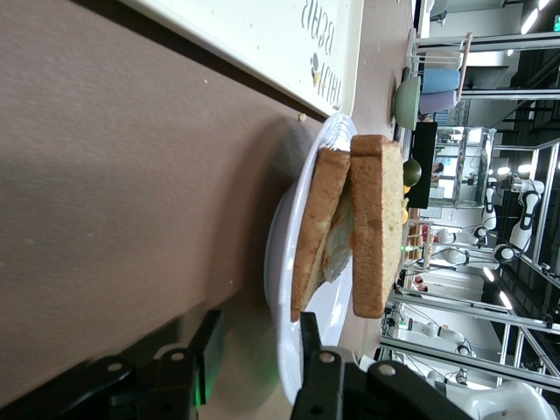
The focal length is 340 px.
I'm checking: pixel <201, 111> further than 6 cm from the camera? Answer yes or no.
yes
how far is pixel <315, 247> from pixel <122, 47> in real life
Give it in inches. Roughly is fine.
approximately 6 in
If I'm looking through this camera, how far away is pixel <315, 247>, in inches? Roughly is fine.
approximately 8 in
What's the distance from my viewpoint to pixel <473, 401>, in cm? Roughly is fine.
approximately 67 cm
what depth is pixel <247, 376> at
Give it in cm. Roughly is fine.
approximately 22 cm
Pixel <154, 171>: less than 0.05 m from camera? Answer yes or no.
no
